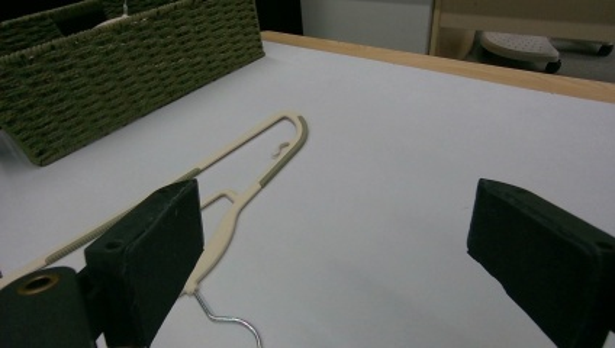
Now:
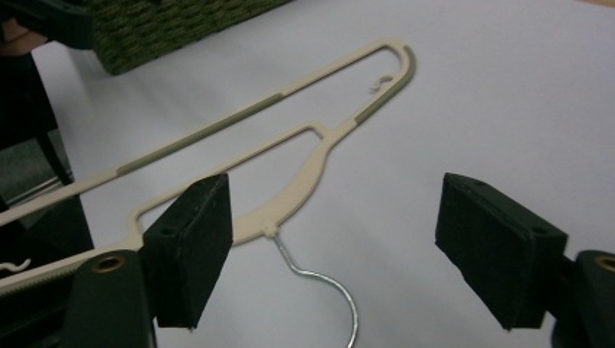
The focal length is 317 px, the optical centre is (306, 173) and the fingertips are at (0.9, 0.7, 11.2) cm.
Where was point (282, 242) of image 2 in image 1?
[202, 297]
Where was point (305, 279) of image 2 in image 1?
[221, 324]
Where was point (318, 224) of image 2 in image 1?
[231, 275]
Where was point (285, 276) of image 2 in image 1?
[204, 325]
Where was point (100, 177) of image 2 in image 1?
[29, 268]
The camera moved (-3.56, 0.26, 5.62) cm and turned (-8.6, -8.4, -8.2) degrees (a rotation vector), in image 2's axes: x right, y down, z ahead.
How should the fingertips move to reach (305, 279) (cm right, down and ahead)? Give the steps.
In image 1: (221, 324)
Lens distortion: small
With the camera's turn undone = (221, 324) rotated by (8.6, 8.4, 8.2) degrees = (257, 257)
Shift in x = 257 - 305 = -48 px
Pixels from centre = 257 - 306 = -49 px
Depth = (focal length · move right - pixels from centre · move ahead) / shift = (317 · (-3.56) - (-49) · 5.62) / (-48) = (-1128.52 - (-275.38)) / (-48) = -853.14 / (-48) = 17.8 cm
Right of the camera = (x - centre x) · depth / focal length = (305 - 306) · 17.8 / 317 = -0.1 cm
Down from the camera = (y - centre y) · depth / focal length = (279 - 173) · 17.8 / 317 = 6.0 cm
From the fingertips = (right, down, depth) - fingertips = (-0.1, 6.0, 17.8) - (0.9, 0.7, 11.2) = (-1.0, 5.3, 6.6) cm
Is that point where the fingertips would close? no
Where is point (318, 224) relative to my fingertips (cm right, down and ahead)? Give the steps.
In image 1: (231, 275)
Lens distortion: small
With the camera's turn undone = (231, 275) rotated by (8.6, 8.4, 8.2) degrees = (271, 215)
Shift in x = 271 - 318 = -47 px
Pixels from centre = 271 - 306 = -35 px
Depth = (focal length · move right - pixels from centre · move ahead) / shift = (317 · (-3.56) - (-35) · 5.62) / (-47) = (-1128.52 - (-196.7)) / (-47) = -931.82 / (-47) = 19.8 cm
Right of the camera = (x - centre x) · depth / focal length = (318 - 306) · 19.8 / 317 = 0.7 cm
Down from the camera = (y - centre y) · depth / focal length = (224 - 173) · 19.8 / 317 = 3.2 cm
From the fingertips = (right, down, depth) - fingertips = (0.7, 3.2, 19.8) - (0.9, 0.7, 11.2) = (-0.2, 2.5, 8.6) cm
Is that point where the fingertips would close? no
